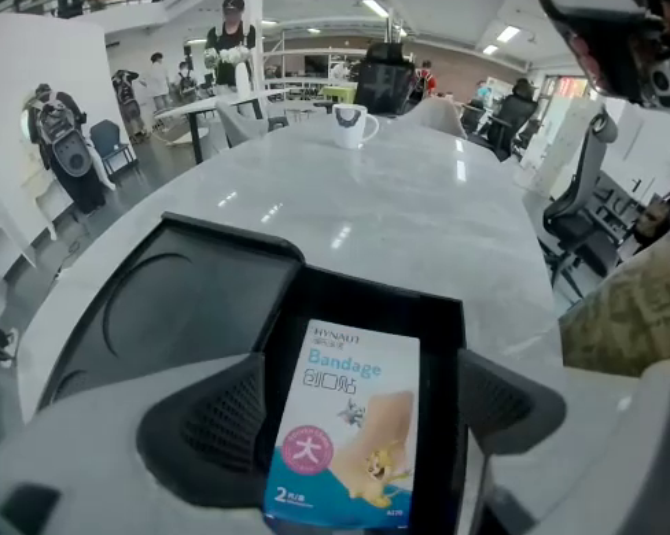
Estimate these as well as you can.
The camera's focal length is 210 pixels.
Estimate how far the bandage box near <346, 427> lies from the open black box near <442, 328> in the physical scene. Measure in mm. About 98 mm, straight-line.
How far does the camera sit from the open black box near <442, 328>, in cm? Depth: 14.2 cm.
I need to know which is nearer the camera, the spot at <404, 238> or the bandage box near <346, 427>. The bandage box near <346, 427> is closer.
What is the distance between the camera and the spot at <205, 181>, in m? About 0.352 m.
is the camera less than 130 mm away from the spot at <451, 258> no
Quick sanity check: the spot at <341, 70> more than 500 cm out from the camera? no
